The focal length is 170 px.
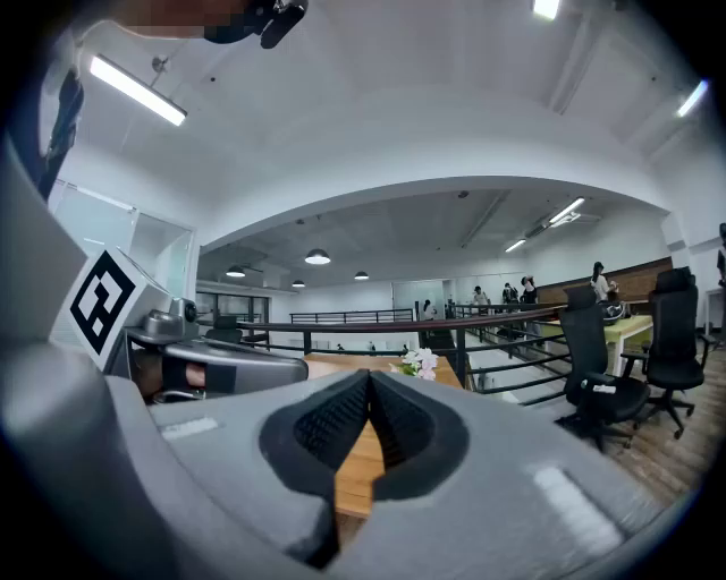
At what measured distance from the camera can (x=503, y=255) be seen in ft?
15.706

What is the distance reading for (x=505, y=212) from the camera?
11.593 feet

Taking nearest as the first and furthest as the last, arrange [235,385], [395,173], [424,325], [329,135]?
[235,385] < [424,325] < [395,173] < [329,135]

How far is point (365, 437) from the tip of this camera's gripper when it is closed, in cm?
48.2

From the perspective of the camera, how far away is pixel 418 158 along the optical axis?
133.9cm

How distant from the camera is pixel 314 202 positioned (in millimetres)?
1577

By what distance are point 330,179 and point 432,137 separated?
111.2 centimetres

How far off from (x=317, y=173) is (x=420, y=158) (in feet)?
3.456

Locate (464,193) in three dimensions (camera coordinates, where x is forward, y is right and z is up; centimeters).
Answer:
(247.7, 167.8, 156.6)

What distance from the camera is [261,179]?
1.812 meters

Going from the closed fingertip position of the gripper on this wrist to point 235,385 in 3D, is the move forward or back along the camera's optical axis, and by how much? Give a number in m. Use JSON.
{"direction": "back", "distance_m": 0.020}

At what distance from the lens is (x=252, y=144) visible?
1.793 metres

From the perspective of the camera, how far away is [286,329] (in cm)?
152.8

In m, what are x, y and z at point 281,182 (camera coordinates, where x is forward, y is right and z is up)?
(1.717, -0.984, 1.199)

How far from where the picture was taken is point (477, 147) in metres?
1.213

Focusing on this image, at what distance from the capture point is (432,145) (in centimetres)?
131.3

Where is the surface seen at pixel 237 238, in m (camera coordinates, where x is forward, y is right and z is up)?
(2.091, -1.849, 0.673)

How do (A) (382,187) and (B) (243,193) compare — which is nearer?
(A) (382,187)

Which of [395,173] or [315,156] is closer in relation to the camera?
[395,173]

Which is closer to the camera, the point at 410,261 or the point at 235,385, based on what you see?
the point at 235,385

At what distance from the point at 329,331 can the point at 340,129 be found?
2158 mm

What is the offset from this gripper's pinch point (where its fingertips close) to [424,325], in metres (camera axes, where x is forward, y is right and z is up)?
(1.117, 0.447, -0.252)

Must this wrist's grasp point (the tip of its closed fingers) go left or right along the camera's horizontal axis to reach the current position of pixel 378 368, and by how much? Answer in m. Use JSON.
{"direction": "right", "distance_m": 0.080}

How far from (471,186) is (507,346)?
144.0 centimetres

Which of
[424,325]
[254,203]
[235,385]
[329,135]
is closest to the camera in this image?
[235,385]

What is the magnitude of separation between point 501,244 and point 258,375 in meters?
6.798

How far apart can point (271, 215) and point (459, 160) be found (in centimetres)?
201.5
